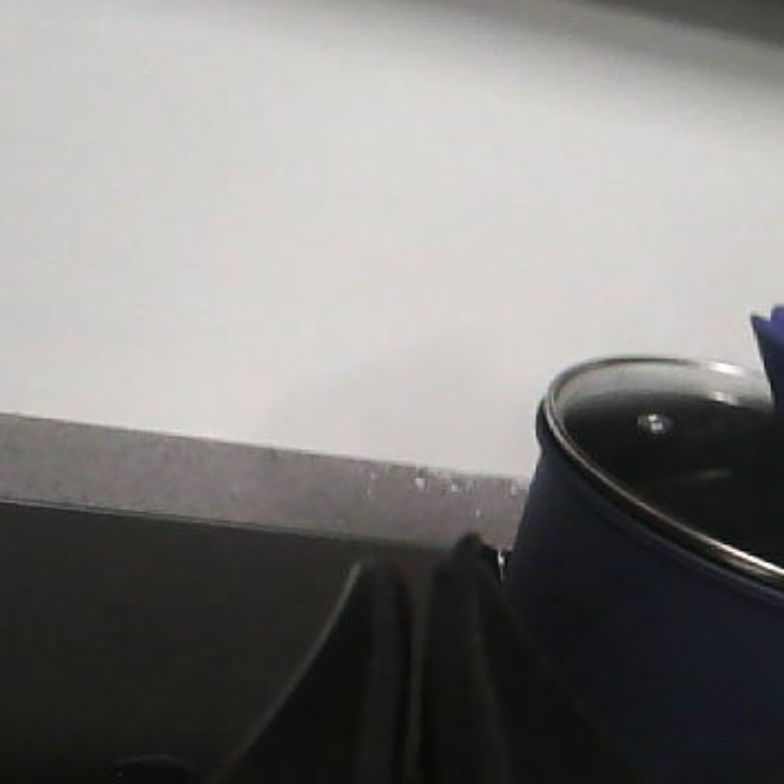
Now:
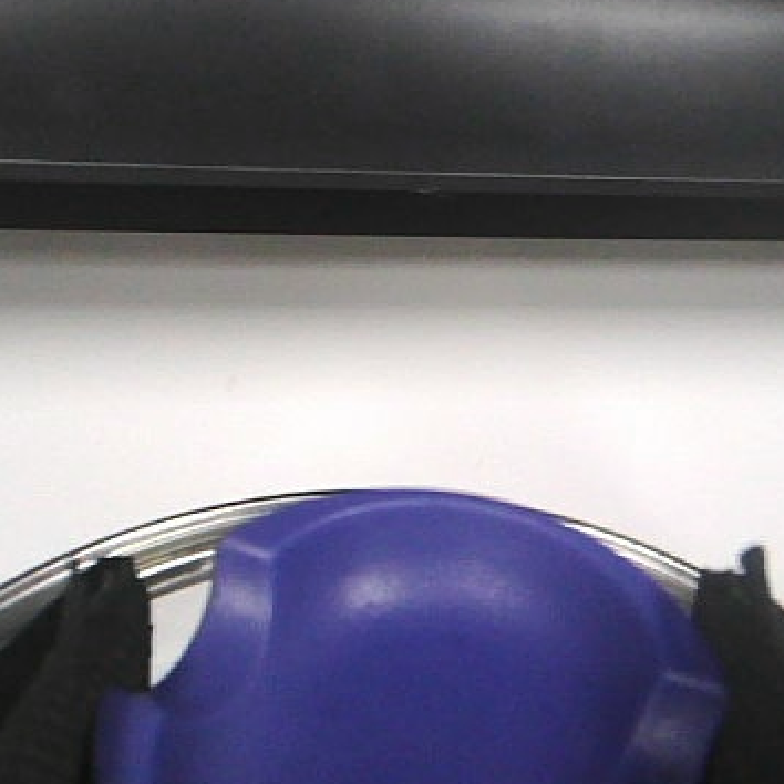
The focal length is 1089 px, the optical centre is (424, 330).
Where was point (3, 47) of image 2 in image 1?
out of view
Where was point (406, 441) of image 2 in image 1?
[443, 111]
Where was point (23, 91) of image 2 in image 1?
out of view
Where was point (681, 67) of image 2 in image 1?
out of view
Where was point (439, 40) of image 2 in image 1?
out of view
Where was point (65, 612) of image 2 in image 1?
on the gripper
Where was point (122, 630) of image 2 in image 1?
on the gripper
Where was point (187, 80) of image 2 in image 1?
out of view
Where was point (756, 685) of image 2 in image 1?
on the gripper
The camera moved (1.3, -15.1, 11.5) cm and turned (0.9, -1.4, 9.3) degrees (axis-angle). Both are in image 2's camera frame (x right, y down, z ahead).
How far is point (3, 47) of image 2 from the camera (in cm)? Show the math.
Same point in image 1: out of view, so can't triangulate
Estimated depth: about 33.4 cm
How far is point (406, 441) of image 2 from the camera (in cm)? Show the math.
Same point in image 1: (443, 111)
Lens distortion: small
Without the rotation = (443, 111) rotated by (-0.9, 1.4, -9.3) degrees = (435, 126)
Shift in y = 126 - 441 = -315 px
Pixels from centre = 126 - 330 = -204 px
Depth = (focal length * move down - pixels from centre * move ahead) / shift = (1089 * (-15.1) - (-204) * 11.5) / (-315) = (-16443.9 - (-2346)) / (-315) = -14097.9 / (-315) = 44.8 cm
